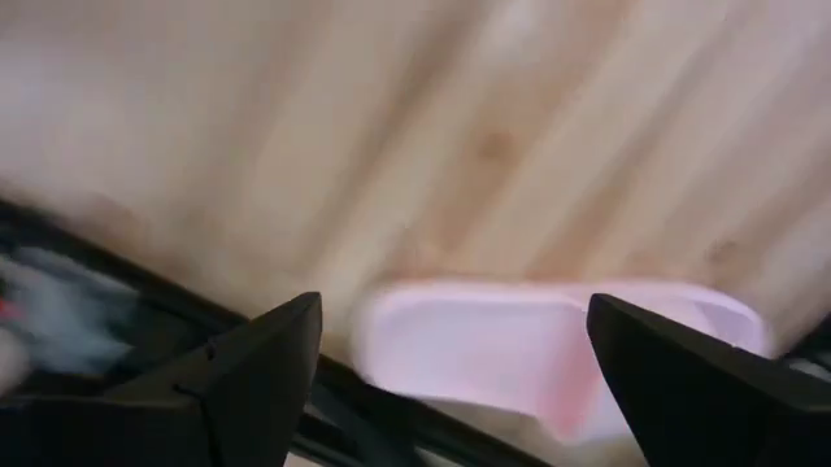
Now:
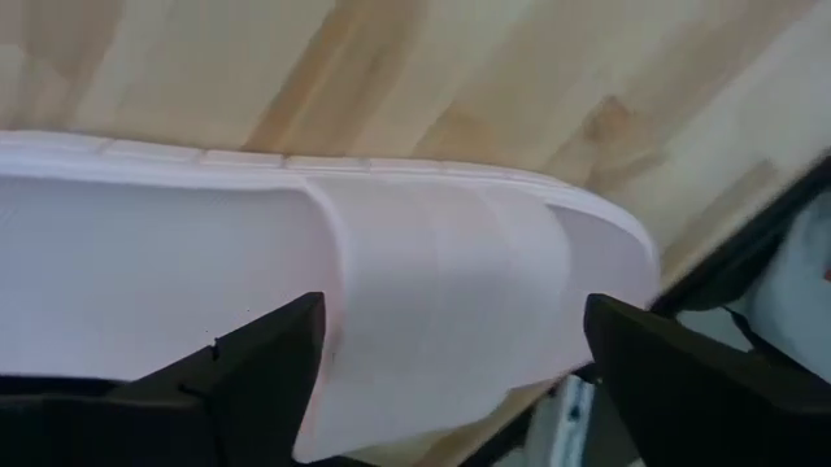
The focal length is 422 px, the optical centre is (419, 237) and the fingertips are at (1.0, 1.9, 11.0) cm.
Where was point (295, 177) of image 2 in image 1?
[558, 294]
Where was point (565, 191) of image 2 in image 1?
[702, 292]
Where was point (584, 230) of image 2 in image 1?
[717, 315]
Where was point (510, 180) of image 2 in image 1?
[670, 288]
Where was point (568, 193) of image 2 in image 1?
[704, 293]
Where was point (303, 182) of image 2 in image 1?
[561, 296]
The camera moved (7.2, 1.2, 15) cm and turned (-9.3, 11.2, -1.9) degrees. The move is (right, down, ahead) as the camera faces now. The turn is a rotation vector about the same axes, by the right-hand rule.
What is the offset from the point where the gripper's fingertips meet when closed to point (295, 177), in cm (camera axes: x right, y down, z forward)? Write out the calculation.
Match in image 1: (558, 294)
Lens distortion: small
Corrected for the turn = (558, 294) rotated by (9.3, -11.2, 1.9) degrees = (469, 227)
Disparity in x = 469 − 295 = 174 px
Pixels from centre = 469 − 419 = 50 px
Depth = (focal length × move right − pixels from centre × move ahead) / disparity = (422 × 7.2 − 50 × 15) / 174 = (3038.4 − 750) / 174 = 2288.4 / 174 = 13.2 cm
Right of the camera = (x − centre x) × depth / focal length = (295 − 419) × 13.2 / 422 = -3.9 cm
Down from the camera = (y − centre y) × depth / focal length = (177 − 237) × 13.2 / 422 = -1.9 cm
Offset = (right, down, depth) − fingertips = (-3.9, -1.9, 13.2) − (1.0, 1.9, 11.0) = (-4.9, -3.8, 2.2) cm
Between the fingers? no
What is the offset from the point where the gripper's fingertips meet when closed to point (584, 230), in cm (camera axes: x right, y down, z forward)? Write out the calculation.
Match in image 1: (717, 315)
Lens distortion: small, but there's too little parallax to triangulate reliably
Estimated depth ≈ 16.2 cm
Right of the camera = (x − centre x) × depth / focal length = (584 − 419) × 16.2 / 422 = 6.3 cm
Down from the camera = (y − centre y) × depth / focal length = (230 − 237) × 16.2 / 422 = -0.3 cm
Offset = (right, down, depth) − fingertips = (6.3, -0.3, 16.2) − (1.0, 1.9, 11.0) = (5.3, -2.2, 5.2) cm
Between the fingers? no
